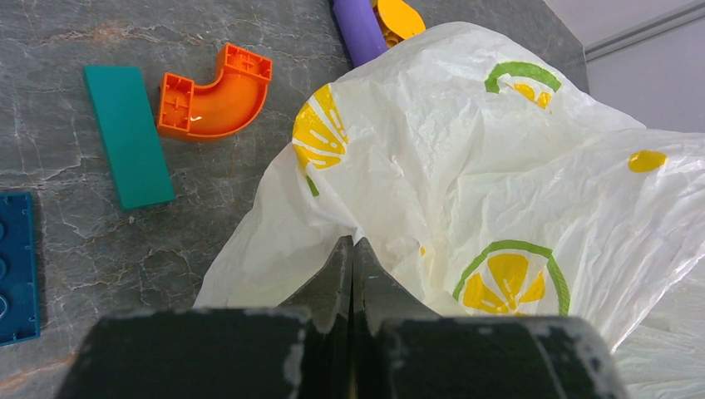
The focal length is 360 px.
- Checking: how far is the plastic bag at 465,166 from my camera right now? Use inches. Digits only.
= 7.0
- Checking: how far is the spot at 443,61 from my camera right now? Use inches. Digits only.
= 7.3
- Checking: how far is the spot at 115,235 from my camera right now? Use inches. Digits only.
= 7.4
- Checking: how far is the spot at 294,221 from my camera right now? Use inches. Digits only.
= 6.2
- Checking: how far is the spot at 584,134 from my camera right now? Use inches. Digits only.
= 7.4
